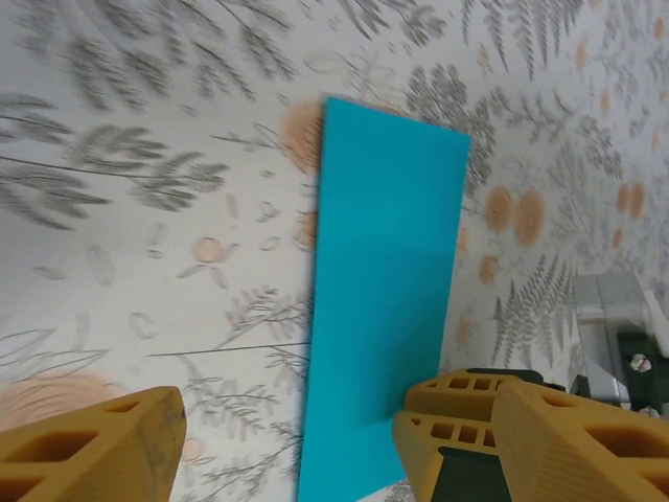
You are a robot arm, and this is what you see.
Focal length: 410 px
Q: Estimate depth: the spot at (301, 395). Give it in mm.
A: 187 millimeters
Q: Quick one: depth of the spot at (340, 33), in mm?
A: 173 millimeters
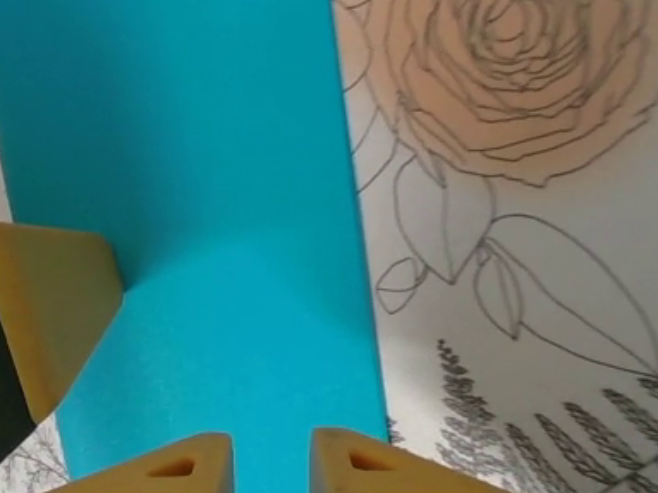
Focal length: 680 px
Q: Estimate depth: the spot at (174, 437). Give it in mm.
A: 153 millimeters
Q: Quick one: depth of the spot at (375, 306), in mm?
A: 107 millimeters
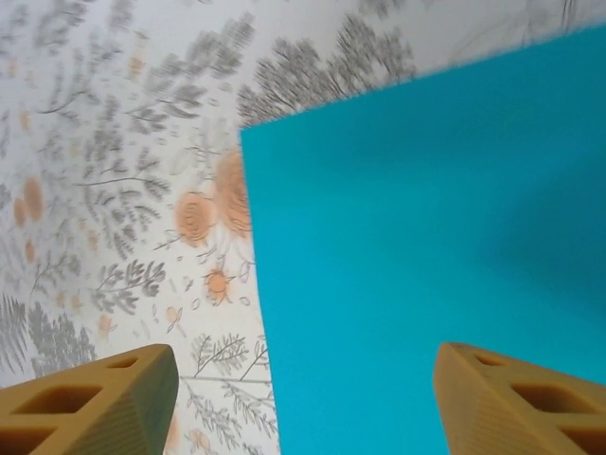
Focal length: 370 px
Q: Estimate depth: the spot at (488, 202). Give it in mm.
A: 116 millimeters
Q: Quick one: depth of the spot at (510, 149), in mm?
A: 111 millimeters
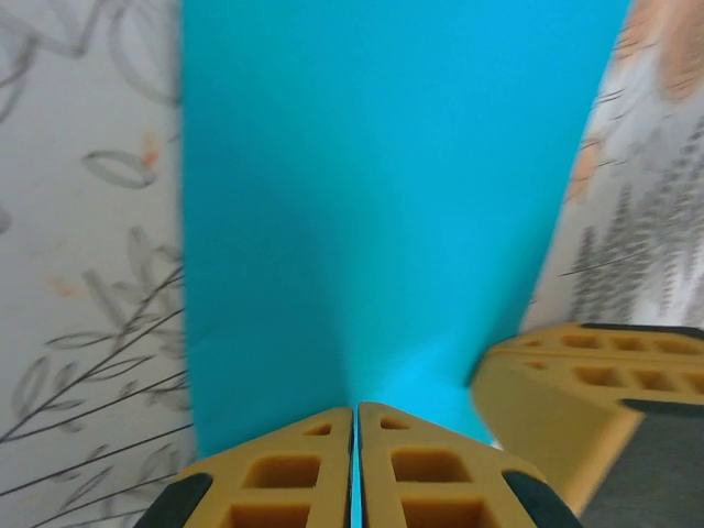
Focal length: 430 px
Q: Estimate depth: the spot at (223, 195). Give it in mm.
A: 62 millimeters
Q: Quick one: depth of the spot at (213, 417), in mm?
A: 78 millimeters
